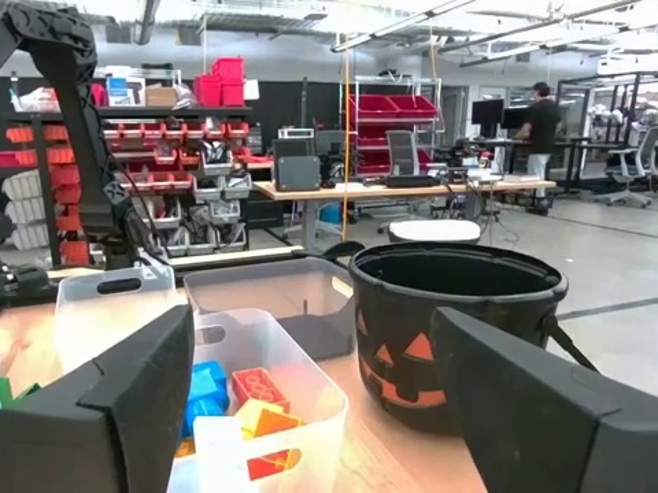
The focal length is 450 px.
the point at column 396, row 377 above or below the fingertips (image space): Below
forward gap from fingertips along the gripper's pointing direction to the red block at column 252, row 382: 9 in
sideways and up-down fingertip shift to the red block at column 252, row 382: Left: 1 in, down: 8 in
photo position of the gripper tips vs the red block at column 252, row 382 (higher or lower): Higher
